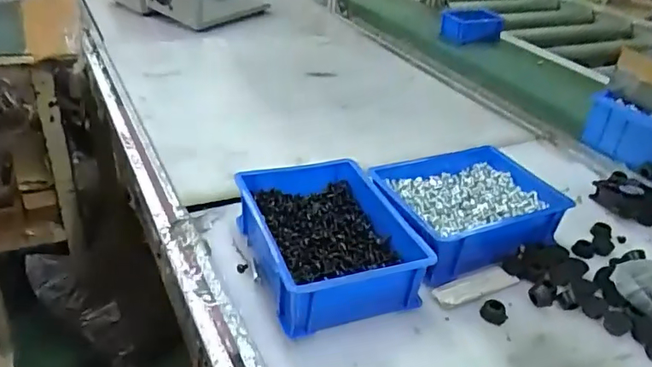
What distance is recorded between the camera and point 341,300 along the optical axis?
46.3 centimetres

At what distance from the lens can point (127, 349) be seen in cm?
128.6

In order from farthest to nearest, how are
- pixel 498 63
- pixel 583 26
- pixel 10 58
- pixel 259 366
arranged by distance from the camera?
1. pixel 583 26
2. pixel 498 63
3. pixel 10 58
4. pixel 259 366

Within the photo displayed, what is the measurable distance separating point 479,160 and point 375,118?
267 mm

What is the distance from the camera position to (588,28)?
1.728 metres

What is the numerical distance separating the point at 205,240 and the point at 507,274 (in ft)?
1.073

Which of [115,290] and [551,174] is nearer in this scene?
[551,174]

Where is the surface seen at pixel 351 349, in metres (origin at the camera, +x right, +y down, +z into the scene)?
(0.023, 0.148, 0.468)

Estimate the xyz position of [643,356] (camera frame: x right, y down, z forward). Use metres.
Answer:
(0.295, 0.161, 0.486)

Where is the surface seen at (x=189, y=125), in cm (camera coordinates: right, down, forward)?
(-20.4, -8.6, 78.4)

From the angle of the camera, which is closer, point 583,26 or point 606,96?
point 606,96

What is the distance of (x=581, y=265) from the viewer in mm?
569

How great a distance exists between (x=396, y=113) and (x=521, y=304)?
0.456 m

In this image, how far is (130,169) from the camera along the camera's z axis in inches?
27.08

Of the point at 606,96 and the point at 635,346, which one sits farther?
the point at 606,96

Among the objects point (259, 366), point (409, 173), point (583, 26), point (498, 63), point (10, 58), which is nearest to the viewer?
point (259, 366)

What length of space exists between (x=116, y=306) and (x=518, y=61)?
3.750 ft

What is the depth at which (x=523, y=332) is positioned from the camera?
1.627 ft

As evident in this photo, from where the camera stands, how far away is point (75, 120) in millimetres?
1635

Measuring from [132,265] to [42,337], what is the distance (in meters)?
0.294

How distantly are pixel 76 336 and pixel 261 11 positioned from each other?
0.932 m

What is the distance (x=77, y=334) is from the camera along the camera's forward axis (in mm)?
1295

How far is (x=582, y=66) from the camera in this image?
1.524 metres
